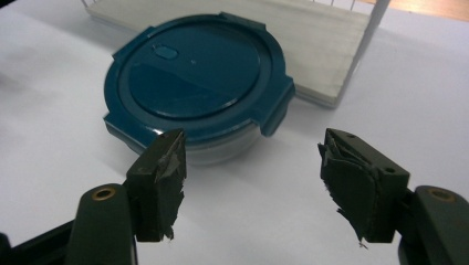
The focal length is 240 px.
The dark teal clip-lock lid measures 5.6 inches across.
